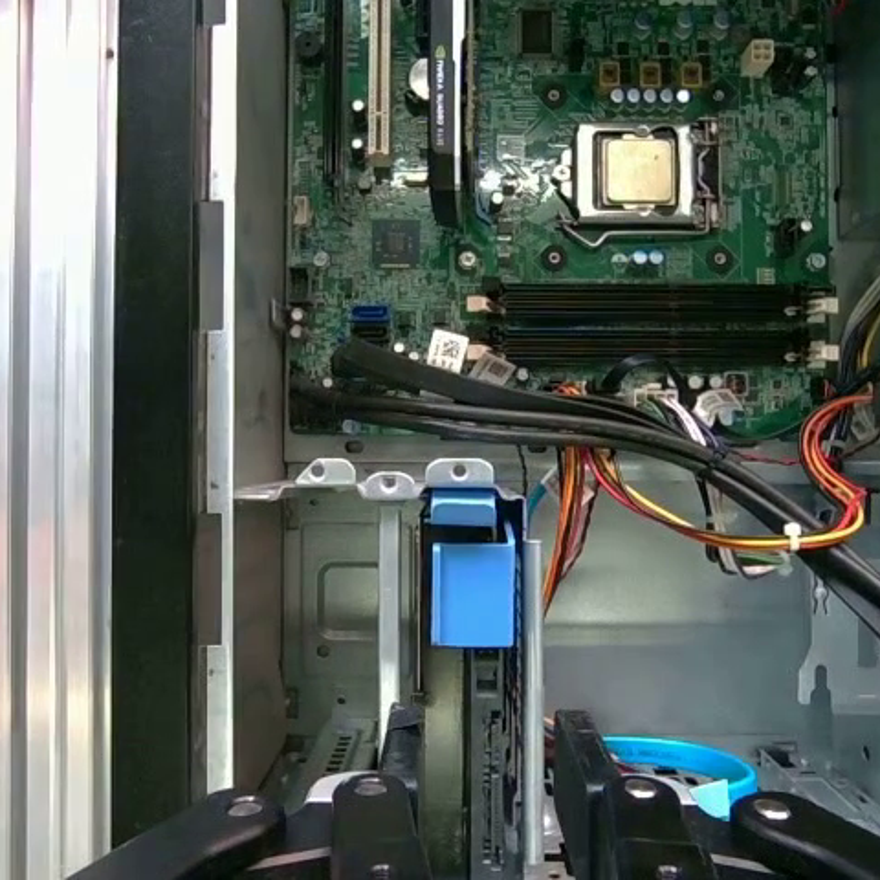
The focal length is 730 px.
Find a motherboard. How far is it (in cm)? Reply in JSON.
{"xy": [596, 165], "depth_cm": 32.4}
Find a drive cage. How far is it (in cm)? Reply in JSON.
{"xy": [389, 596], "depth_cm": 18.8}
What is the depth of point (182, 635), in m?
0.168
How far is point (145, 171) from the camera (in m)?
0.170
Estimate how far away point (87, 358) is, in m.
0.344
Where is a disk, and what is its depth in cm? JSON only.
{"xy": [472, 587], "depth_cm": 18.3}
